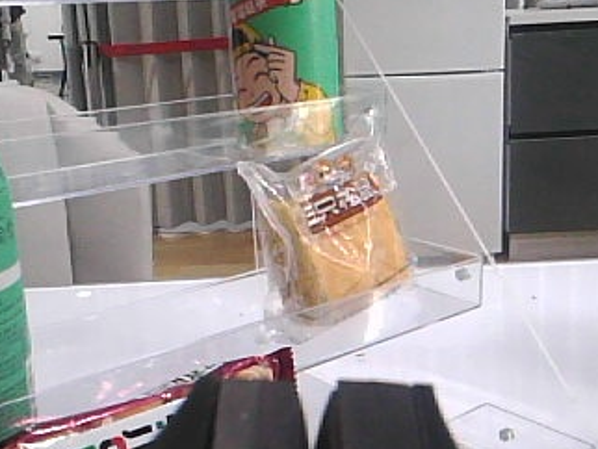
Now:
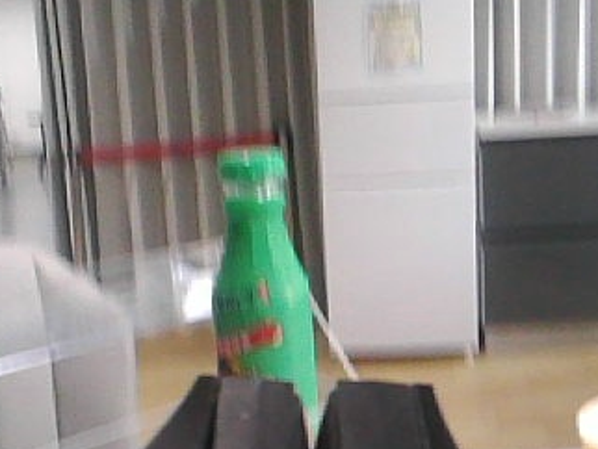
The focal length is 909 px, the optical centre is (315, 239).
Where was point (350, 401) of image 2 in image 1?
on the gripper
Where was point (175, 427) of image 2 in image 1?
on the gripper
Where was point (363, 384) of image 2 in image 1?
on the gripper
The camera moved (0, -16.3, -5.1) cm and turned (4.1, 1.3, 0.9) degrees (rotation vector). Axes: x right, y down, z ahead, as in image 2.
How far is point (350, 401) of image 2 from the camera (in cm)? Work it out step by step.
Match in image 1: it moves with the camera, so can't triangulate
Depth by eye ≈ 10.6 cm
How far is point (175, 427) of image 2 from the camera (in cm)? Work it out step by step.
Match in image 1: it moves with the camera, so can't triangulate
Depth by eye ≈ 9.9 cm
